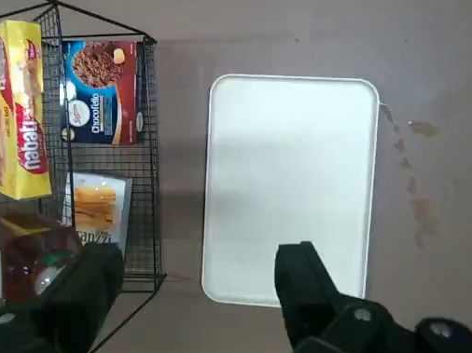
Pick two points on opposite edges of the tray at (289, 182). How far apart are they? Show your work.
True span ≈ 27.3 cm
Edges: (205, 188), (372, 195)
Span in the image = √((372 − 205)² + (195 − 188)²) = 167 px
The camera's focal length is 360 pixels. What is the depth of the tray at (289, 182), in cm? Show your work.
Depth = focal length × true span / span in the image = 360 × 27.3 / 167 = 58.9 cm
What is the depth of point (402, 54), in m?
0.57
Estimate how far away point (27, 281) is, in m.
0.31
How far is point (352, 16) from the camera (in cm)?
57.0
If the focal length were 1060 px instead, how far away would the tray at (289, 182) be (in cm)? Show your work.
Depth = focal length × true span / span in the image = 1060 × 27.3 / 167 = 173.3 cm
